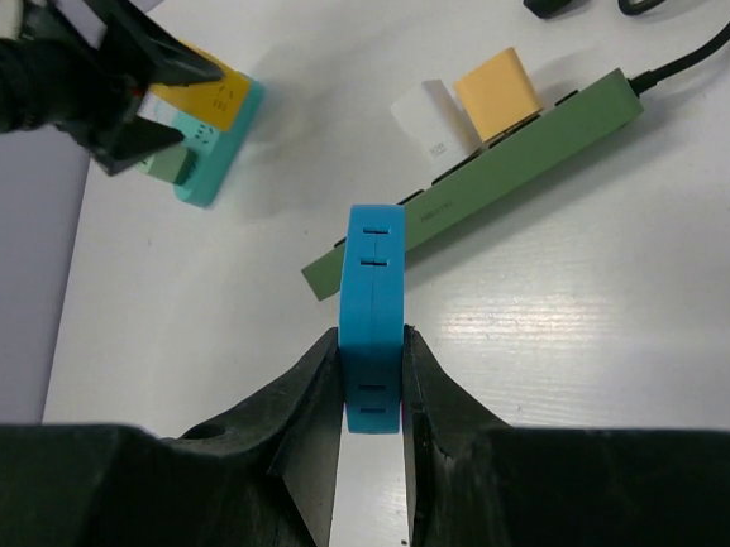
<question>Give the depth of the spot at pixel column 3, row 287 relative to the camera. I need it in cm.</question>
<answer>About 70.7cm.</answer>
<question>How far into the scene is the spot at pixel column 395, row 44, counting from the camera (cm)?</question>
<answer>About 44.0cm.</answer>
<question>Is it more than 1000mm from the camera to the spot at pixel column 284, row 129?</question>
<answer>No.</answer>
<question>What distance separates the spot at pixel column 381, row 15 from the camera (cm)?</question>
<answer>About 45.9cm.</answer>
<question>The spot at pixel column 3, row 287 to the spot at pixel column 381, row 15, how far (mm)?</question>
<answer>About 627mm.</answer>
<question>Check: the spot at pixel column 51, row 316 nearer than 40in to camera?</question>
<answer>Yes.</answer>
